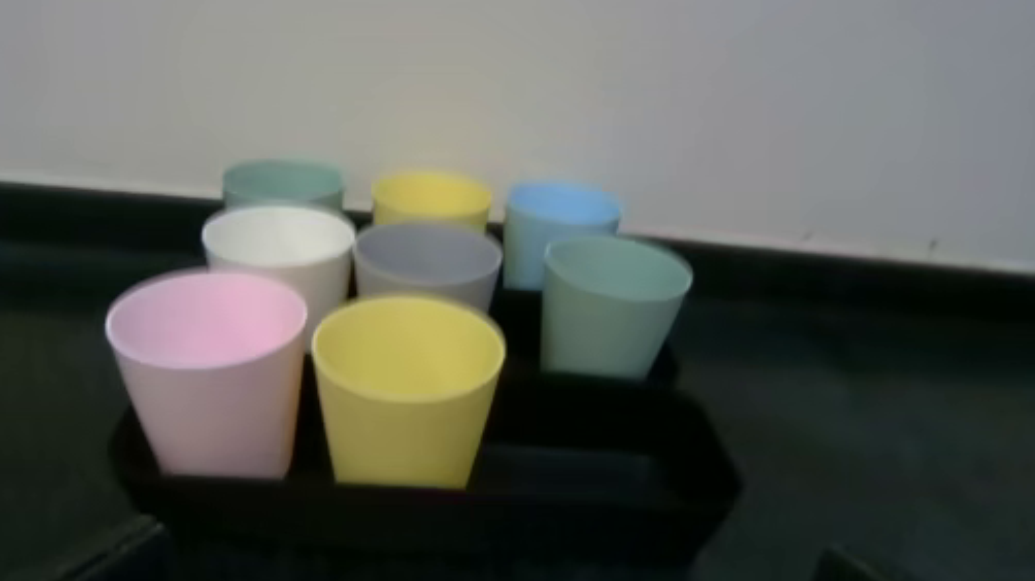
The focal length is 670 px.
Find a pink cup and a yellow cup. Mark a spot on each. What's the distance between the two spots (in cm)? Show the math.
Pink cup: at (203, 326), depth ~ 29.6 cm
Yellow cup: at (409, 351), depth ~ 31.1 cm
Difference across the image ~ 9.1 cm
Depth difference = 31.1 - 29.6 = 1.5 cm
Total distance = sqrt(difference across the image**2 + depth difference**2) = sqrt(9.1**2 + 1.5**2) = 9.2 cm
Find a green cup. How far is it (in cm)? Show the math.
Location: (623, 330)
Edges: (542, 299), (676, 313)
Span in pixels = sqrt((676 - 542)**2 + (313 - 299)**2) = 135 px
True span ~ 7.0 cm
Distance = focal length * true span / span in pixels = 670 * 7.0 / 135 = 34.7 cm
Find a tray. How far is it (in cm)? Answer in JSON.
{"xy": [582, 443], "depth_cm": 36.3}
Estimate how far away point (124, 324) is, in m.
0.26
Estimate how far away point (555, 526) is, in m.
0.29
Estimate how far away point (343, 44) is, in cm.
45.8
